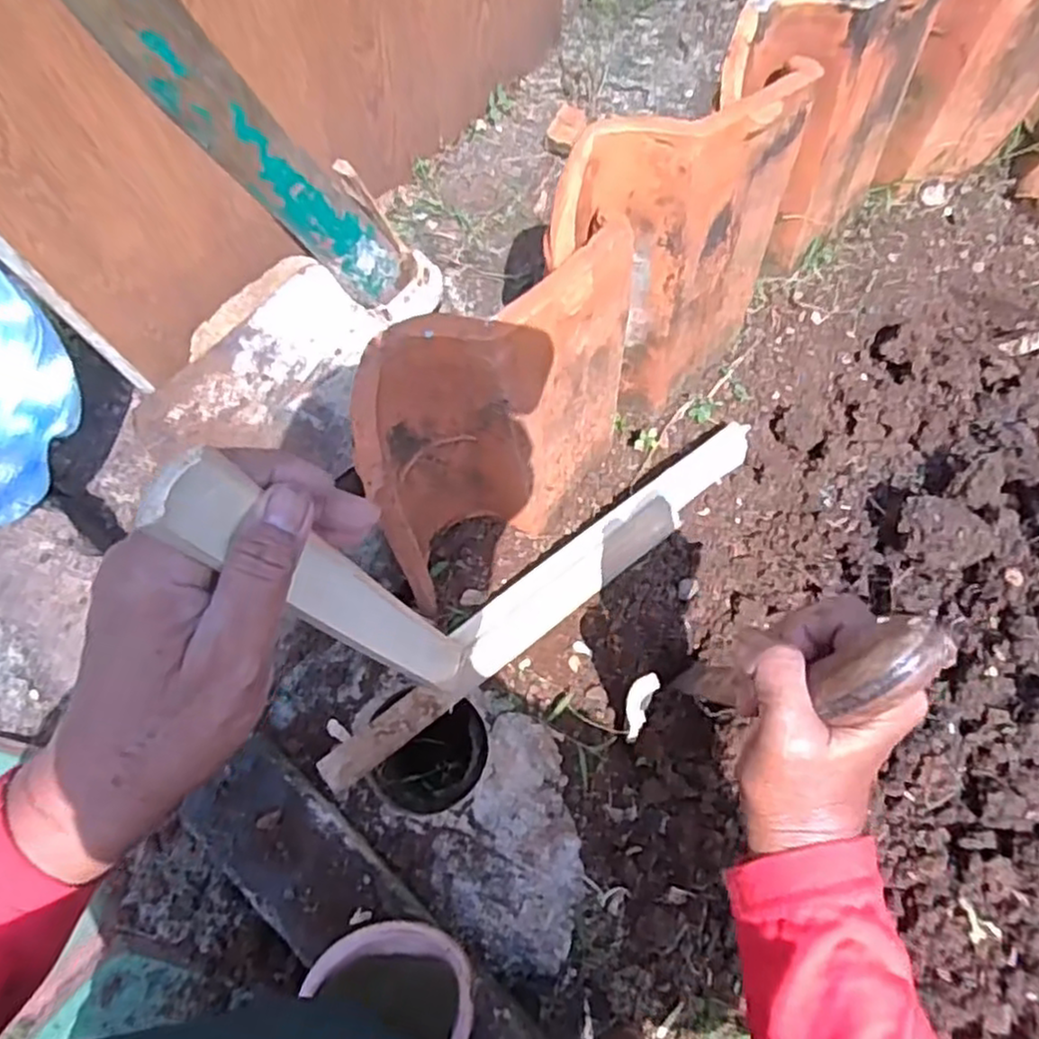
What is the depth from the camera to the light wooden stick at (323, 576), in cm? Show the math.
Edges: (151, 481), (463, 657)
Actual size across the line of sight ~ 18.0 cm
Size in pixels = sqrt((463 - 151)**2 + (657 - 481)**2) = 358 px
Focal length ~ 720 px
Distance from the camera = focal length * actual size / size in pixels = 720 * 18.0 / 358 = 36.2 cm
